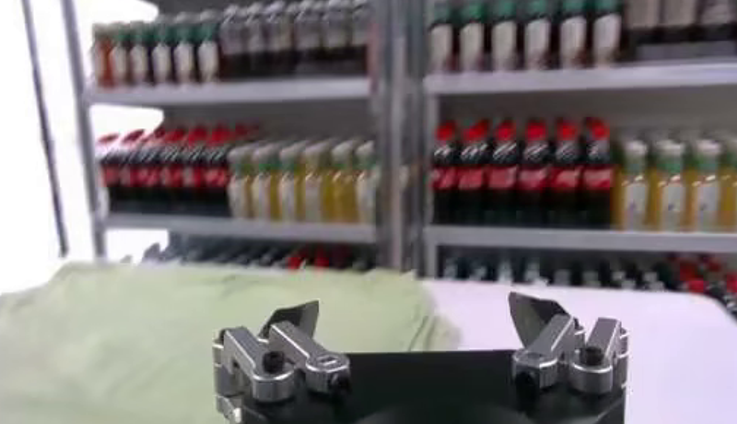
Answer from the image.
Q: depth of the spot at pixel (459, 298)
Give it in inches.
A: 18.7 in
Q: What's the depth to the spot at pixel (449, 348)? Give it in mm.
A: 398 mm
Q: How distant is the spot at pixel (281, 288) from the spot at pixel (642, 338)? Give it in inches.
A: 13.5 in
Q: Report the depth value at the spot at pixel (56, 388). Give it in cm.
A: 37.4 cm
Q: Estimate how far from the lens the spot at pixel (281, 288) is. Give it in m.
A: 0.511 m
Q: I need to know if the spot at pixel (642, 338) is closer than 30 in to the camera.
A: yes
